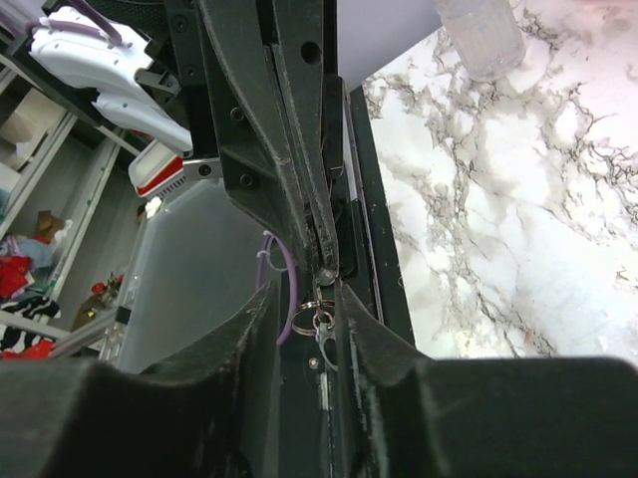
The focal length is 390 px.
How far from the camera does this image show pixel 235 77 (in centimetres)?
13.7

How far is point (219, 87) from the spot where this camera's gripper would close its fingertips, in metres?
0.092

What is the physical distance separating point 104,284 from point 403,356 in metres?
2.418

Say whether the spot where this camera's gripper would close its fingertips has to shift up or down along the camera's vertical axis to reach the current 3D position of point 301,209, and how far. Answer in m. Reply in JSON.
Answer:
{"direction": "up", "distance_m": 0.030}

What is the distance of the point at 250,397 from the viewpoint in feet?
0.295

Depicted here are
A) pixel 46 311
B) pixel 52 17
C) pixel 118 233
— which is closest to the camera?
pixel 52 17

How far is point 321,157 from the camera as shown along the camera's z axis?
0.451 feet

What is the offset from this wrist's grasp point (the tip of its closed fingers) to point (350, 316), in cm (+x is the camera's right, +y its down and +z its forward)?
(1.4, 0.1, -4.2)

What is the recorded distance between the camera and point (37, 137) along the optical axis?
7.153 ft

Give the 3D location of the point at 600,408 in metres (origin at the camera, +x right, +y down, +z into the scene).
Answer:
(0.022, 0.013, 0.031)

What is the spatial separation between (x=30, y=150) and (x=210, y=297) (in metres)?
2.186

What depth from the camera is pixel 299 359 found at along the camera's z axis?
42.2cm

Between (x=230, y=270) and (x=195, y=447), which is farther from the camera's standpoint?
(x=230, y=270)

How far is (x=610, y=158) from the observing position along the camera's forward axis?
0.322 m

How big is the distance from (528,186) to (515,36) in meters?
0.184

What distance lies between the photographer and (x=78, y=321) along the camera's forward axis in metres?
2.118

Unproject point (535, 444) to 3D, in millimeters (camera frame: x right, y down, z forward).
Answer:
(16, 16, 30)

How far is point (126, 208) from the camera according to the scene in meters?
2.837

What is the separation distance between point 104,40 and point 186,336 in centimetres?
39.8

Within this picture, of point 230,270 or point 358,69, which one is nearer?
point 230,270

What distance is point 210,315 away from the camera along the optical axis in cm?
57.0

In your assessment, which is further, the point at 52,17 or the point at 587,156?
the point at 52,17

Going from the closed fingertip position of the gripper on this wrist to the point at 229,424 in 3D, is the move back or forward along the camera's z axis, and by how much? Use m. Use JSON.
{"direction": "back", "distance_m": 0.078}

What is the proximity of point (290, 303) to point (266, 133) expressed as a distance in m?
0.335

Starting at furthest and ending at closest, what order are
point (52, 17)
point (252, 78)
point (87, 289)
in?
point (87, 289), point (52, 17), point (252, 78)

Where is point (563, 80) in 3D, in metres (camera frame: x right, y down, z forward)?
(0.243, -0.162, 0.389)

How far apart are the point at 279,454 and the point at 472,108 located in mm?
427
